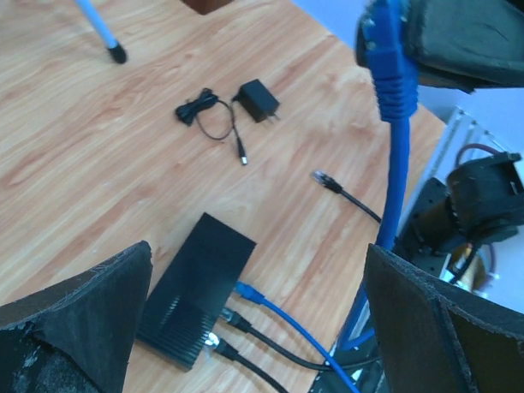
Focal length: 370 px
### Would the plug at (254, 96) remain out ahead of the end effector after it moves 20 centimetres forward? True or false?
True.

